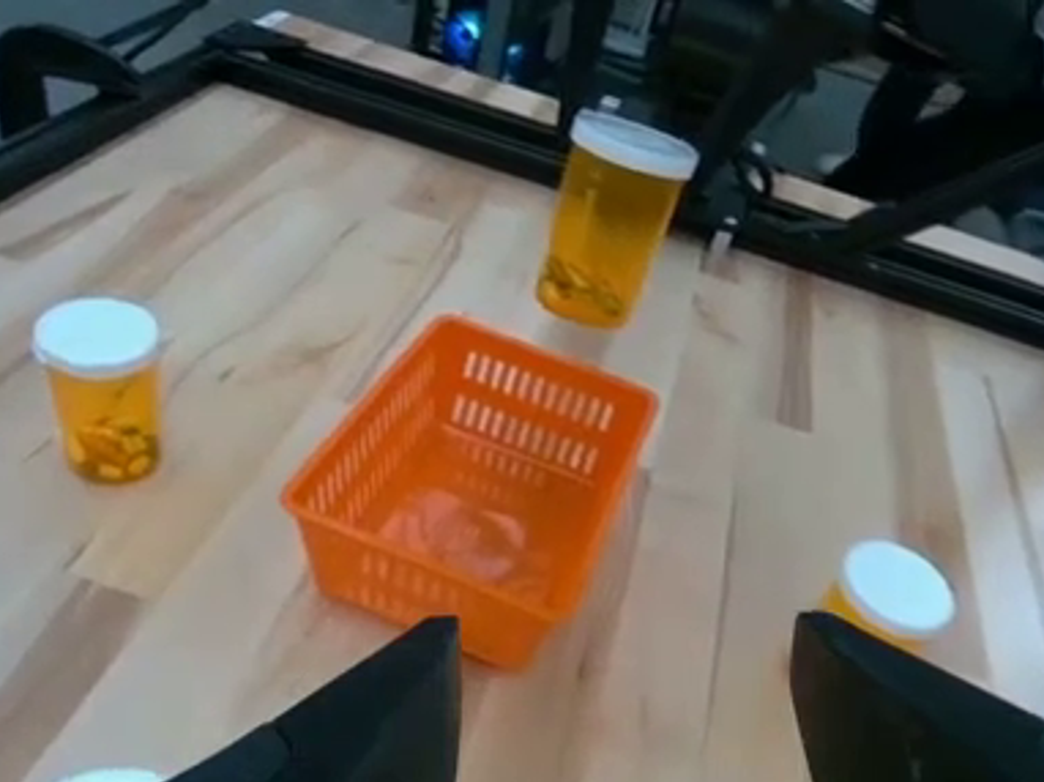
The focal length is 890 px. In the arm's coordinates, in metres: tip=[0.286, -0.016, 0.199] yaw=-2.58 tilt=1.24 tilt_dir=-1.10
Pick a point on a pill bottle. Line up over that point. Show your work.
Pill bottle: pixel (97, 332)
Where the gripper would land: below the image
Offset right in the image ~ -0.163 m
Offset up in the image ~ 0.233 m
Image right, in the arm's axes = (cos(yaw), sin(yaw)) = (cos(-2.58), sin(-2.58)) = (-0.846, -0.533)
Image up, in the arm's axes = (-sin(yaw), cos(yaw)) = (0.533, -0.846)
Move = offset right * image right + offset up * image up = -0.163 * (-0.846, -0.533) + 0.233 * (0.533, -0.846) = (0.262, -0.110) m
New position = tip + move = (0.286, -0.016) + (0.262, -0.110) = (0.548, -0.126) m
Distance to move = sqrt(0.262**2 + (-0.110)**2) = 0.284 m
Lined up before moving (within 0.02 m)? 0.284 >= 0.02, so no
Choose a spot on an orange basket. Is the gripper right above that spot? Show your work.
Orange basket: pixel (455, 493)
Where the gripper would land: below the image
Offset right in the image ~ -0.011 m
Offset up in the image ~ 0.254 m
Image right, in the arm's axes = (cos(yaw), sin(yaw)) = (cos(-2.58), sin(-2.58)) = (-0.846, -0.533)
Image up, in the arm's axes = (-sin(yaw), cos(yaw)) = (0.533, -0.846)
Move = offset right * image right + offset up * image up = -0.011 * (-0.846, -0.533) + 0.254 * (0.533, -0.846) = (0.145, -0.209) m
New position = tip + move = (0.286, -0.016) + (0.145, -0.209) = (0.431, -0.225) m
Distance to move = sqrt(0.145**2 + (-0.209)**2) = 0.254 m
Lined up (within 0.02 m)? 0.254 >= 0.02, so no
